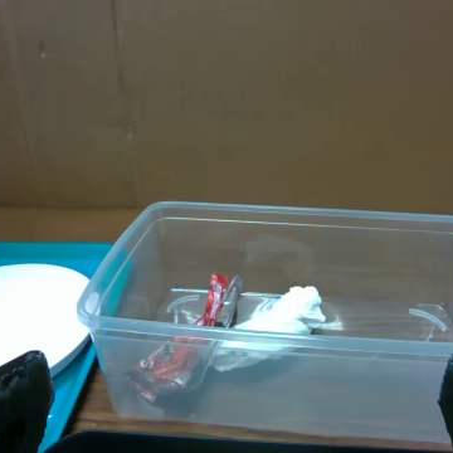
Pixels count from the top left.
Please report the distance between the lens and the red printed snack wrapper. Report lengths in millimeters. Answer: 271 mm.
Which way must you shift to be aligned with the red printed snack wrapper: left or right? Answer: Left.
